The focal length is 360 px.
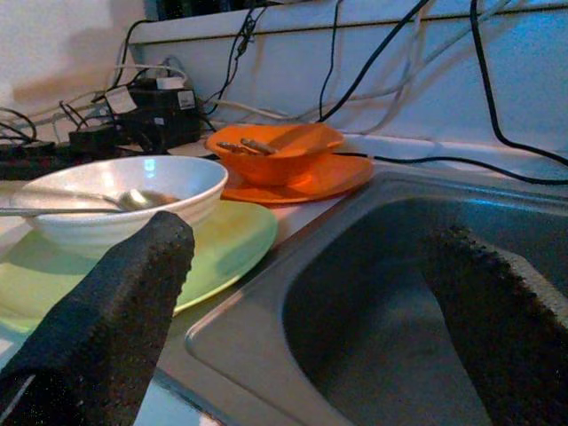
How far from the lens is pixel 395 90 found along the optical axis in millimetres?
496

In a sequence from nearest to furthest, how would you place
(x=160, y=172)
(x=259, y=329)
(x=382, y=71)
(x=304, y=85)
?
(x=259, y=329) < (x=160, y=172) < (x=382, y=71) < (x=304, y=85)

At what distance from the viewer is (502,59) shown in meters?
0.409

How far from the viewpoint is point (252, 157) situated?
39.9 cm

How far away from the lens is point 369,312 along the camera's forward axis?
41.2 centimetres

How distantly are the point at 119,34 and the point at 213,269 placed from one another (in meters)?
0.731

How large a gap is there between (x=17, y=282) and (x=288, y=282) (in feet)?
0.650

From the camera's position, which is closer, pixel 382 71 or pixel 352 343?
pixel 352 343

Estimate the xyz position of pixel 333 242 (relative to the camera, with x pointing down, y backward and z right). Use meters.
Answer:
(0.033, -0.337, 0.048)

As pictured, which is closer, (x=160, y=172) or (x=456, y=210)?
(x=160, y=172)

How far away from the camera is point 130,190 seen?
1.095 feet

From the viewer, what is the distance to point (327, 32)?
517mm

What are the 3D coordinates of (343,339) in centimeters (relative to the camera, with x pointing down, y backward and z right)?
(13.6, -37.0, 6.3)

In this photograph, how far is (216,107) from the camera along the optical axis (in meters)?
0.711

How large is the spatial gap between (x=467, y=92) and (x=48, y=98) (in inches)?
29.04

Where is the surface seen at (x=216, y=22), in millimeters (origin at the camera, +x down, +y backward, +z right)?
(-329, -632, -116)

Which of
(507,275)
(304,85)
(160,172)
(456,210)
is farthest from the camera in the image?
(304,85)

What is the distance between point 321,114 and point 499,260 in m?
0.516

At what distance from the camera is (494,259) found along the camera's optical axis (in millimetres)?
76

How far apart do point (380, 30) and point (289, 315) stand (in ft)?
1.318

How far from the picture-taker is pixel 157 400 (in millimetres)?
176

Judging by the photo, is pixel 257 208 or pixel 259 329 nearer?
pixel 259 329

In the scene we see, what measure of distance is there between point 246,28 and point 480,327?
606mm
